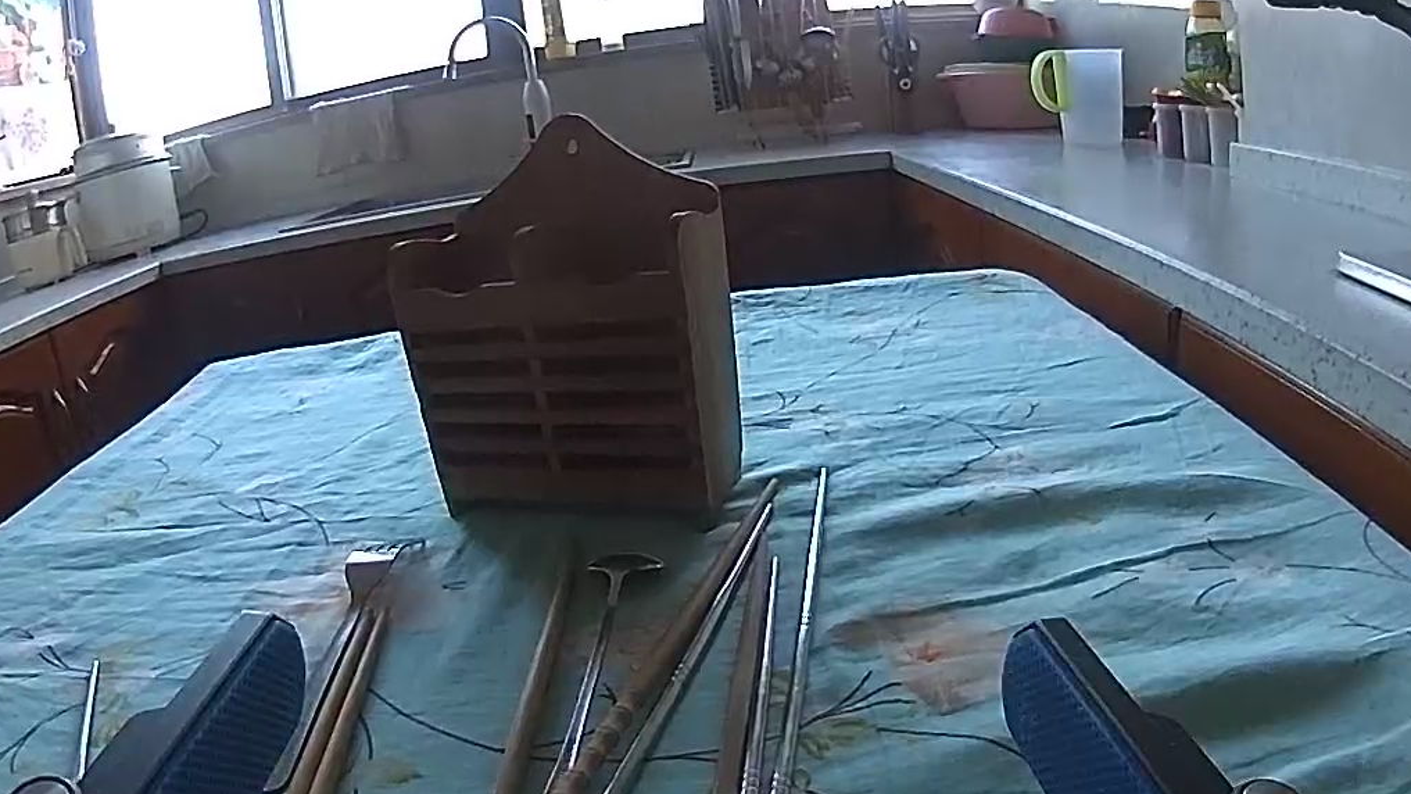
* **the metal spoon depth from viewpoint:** 0.357 meters.
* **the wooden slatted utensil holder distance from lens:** 0.375 meters.
